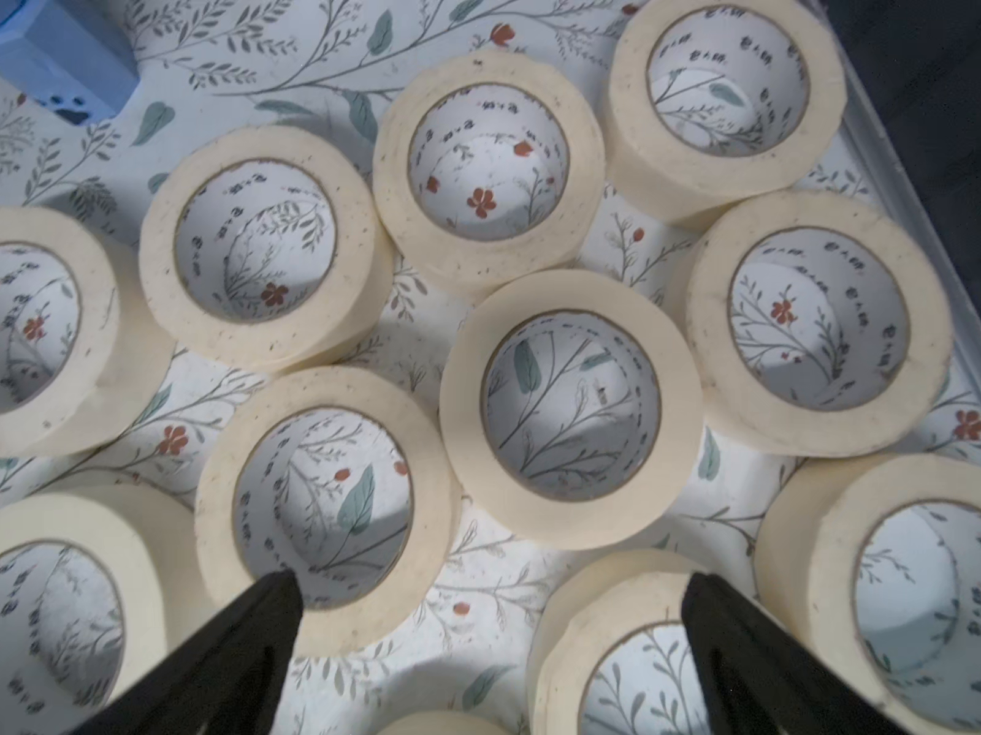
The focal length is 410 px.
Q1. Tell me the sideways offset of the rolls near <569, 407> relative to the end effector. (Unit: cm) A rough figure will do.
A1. right: 4 centimetres

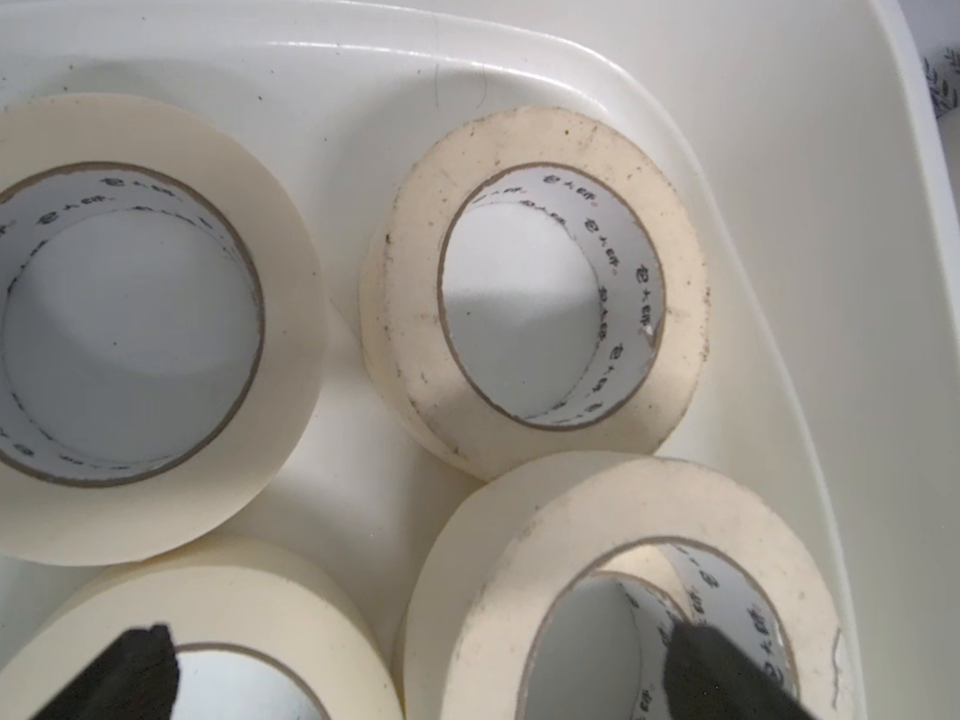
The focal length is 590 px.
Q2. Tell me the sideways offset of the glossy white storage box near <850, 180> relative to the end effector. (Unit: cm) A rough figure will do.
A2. right: 13 centimetres

